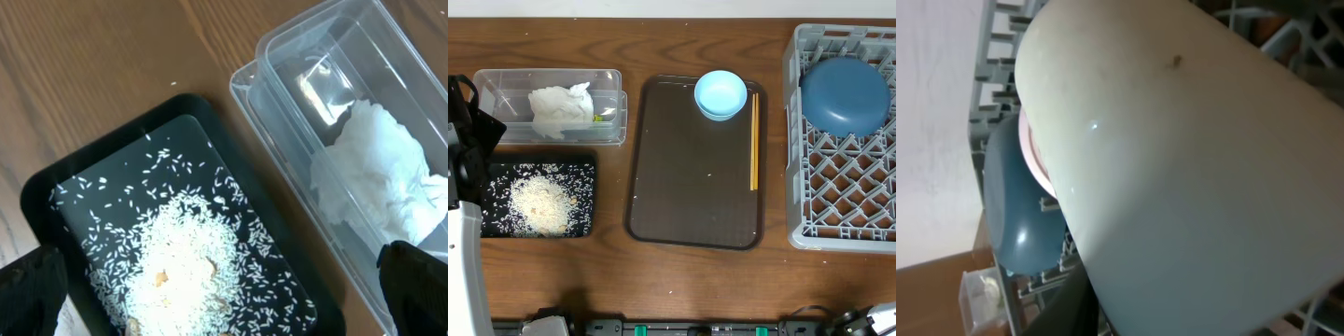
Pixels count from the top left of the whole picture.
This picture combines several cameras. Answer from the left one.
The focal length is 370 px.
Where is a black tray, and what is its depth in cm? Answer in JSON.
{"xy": [85, 167], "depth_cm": 35.2}
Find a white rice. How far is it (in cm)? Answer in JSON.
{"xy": [185, 258], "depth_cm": 34.9}
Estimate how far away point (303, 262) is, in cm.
36.5
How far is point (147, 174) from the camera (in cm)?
36.3
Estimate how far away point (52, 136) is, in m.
0.36
